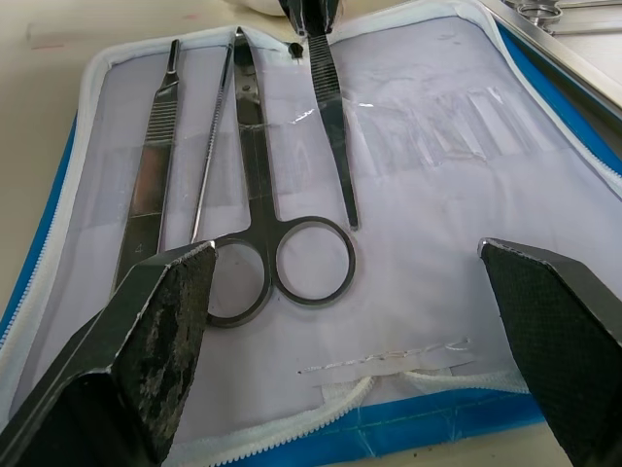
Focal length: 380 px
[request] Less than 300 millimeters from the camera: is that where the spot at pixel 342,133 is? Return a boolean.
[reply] true
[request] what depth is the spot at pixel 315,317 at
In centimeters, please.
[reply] ~9.9 centimeters
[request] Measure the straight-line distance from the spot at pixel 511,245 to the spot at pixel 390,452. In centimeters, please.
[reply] ~5.3 centimeters
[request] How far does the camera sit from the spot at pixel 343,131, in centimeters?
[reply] ~13.4 centimeters
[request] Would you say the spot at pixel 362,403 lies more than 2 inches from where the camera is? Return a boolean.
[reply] true
